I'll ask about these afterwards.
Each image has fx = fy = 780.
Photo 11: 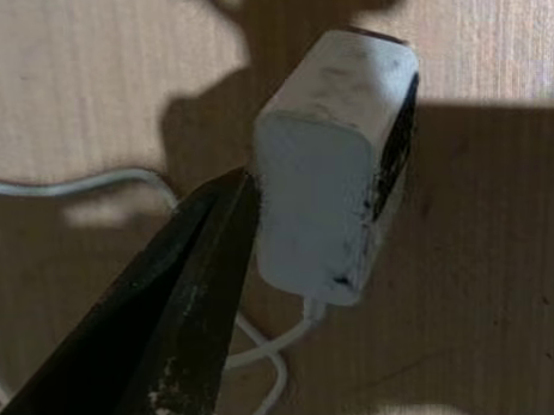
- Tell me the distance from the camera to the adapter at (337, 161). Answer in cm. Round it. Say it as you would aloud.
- sixteen centimetres
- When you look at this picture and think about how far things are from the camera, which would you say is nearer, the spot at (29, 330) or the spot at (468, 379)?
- the spot at (468, 379)
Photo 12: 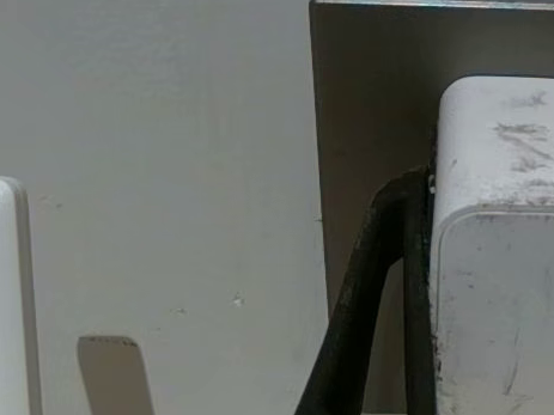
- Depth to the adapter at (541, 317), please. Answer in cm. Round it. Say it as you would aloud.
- ten centimetres
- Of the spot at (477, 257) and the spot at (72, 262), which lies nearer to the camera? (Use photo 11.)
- the spot at (477, 257)
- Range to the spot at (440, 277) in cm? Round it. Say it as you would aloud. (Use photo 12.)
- ten centimetres
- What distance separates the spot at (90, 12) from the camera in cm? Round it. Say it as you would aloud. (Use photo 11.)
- twenty-five centimetres
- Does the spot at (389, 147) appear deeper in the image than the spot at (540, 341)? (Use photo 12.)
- yes
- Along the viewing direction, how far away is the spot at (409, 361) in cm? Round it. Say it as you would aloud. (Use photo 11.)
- twenty-five centimetres
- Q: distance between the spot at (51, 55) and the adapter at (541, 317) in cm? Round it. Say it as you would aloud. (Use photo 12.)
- ten centimetres
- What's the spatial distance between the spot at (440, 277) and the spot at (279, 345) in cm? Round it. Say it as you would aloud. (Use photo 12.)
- eight centimetres
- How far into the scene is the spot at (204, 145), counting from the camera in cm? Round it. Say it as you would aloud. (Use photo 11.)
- twenty-five centimetres
